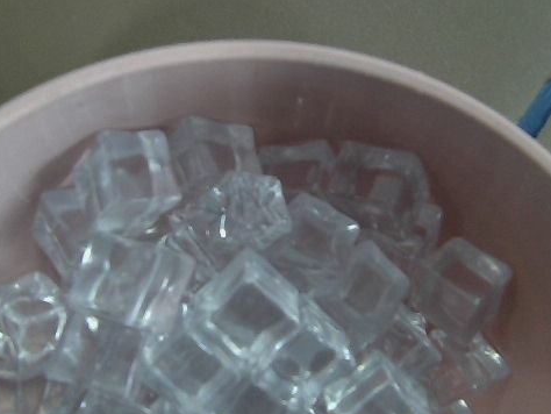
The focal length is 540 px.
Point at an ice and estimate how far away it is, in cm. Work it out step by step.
Location: (460, 282)
Edges: (426, 261), (494, 313)
Size in the image = √((494 - 426)² + (313 - 261)²) = 86 px
True size ≈ 2.9 cm
Distance = focal length · true size / size in the image = 540 · 2.9 / 86 = 18.2 cm
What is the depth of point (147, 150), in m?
0.149
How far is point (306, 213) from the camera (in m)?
0.158
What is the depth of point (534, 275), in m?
0.152
